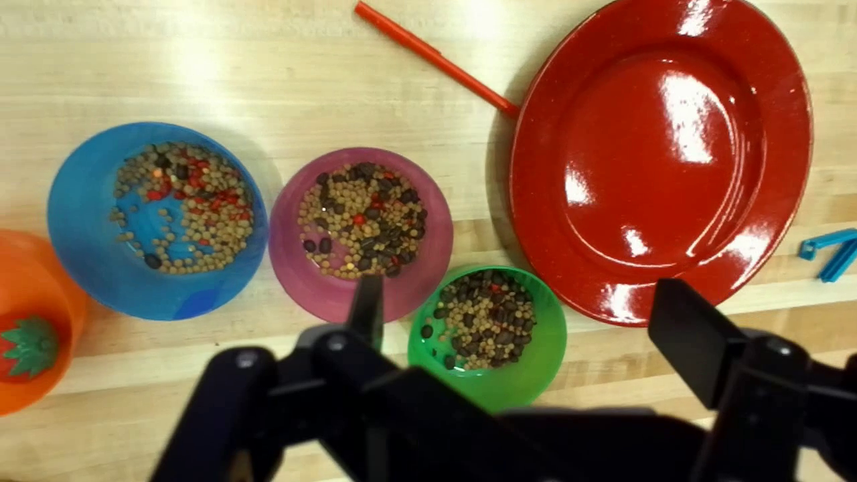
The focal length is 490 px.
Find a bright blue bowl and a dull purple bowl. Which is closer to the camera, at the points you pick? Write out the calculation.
Bright blue bowl: pixel (84, 211), depth ≈ 29.9 cm
Dull purple bowl: pixel (438, 227), depth ≈ 34.1 cm
Compare the depths: 29.9 < 34.1
Closer: bright blue bowl
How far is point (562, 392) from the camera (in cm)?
41.7
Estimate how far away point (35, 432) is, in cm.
34.8
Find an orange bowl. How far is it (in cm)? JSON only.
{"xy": [37, 267], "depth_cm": 28.7}
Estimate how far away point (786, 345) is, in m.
0.11
